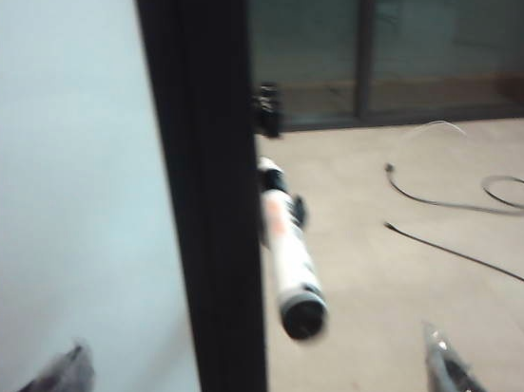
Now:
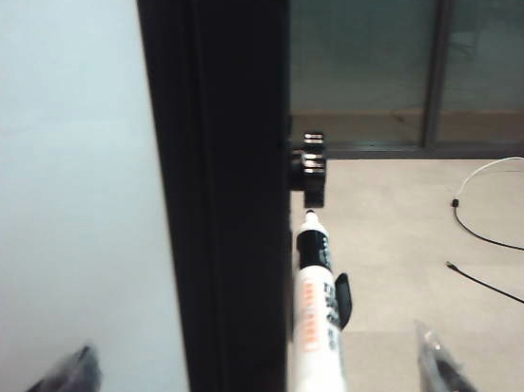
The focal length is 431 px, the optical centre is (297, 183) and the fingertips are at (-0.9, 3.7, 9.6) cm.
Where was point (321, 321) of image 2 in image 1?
[286, 222]
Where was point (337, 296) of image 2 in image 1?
[295, 209]
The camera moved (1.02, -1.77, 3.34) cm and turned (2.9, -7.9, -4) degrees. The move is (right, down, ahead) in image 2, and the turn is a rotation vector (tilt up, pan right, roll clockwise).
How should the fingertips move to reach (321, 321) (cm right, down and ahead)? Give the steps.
In image 1: (286, 222)
Lens distortion: small
With the camera's turn undone = (286, 222) rotated by (-2.9, 7.9, 4) degrees = (342, 246)
Shift in y = 246 - 321 = -75 px
Pixels from centre = 246 - 183 = 63 px
Depth = (focal length * move down - pixels from centre * move ahead) / shift = (431 * (-1.77) - 63 * 3.34) / (-75) = (-762.87 - 210.42) / (-75) = -973.29 / (-75) = 13.0 cm
Right of the camera = (x - centre x) * depth / focal length = (321 - 297) * 13.0 / 431 = 0.7 cm
Down from the camera = (y - centre y) * depth / focal length = (321 - 183) * 13.0 / 431 = 4.2 cm
From the fingertips = (right, down, depth) - fingertips = (0.7, 4.2, 13.0) - (-0.9, 3.7, 9.6) = (1.6, 0.5, 3.4) cm
Is that point where the fingertips would close? no
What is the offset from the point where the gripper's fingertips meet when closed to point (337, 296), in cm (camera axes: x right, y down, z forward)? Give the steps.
In image 1: (295, 209)
Lens distortion: small
With the camera's turn undone = (295, 209) rotated by (-2.9, 7.9, 4) degrees = (352, 233)
Shift in y = 233 - 296 = -63 px
Pixels from centre = 233 - 183 = 50 px
Depth = (focal length * move down - pixels from centre * move ahead) / shift = (431 * (-1.77) - 50 * 3.34) / (-63) = (-762.87 - 167) / (-63) = -929.87 / (-63) = 14.8 cm
Right of the camera = (x - centre x) * depth / focal length = (337 - 297) * 14.8 / 431 = 1.4 cm
Down from the camera = (y - centre y) * depth / focal length = (296 - 183) * 14.8 / 431 = 3.9 cm
From the fingertips = (right, down, depth) - fingertips = (1.4, 3.9, 14.8) - (-0.9, 3.7, 9.6) = (2.3, 0.2, 5.2) cm
Is that point where the fingertips would close? no
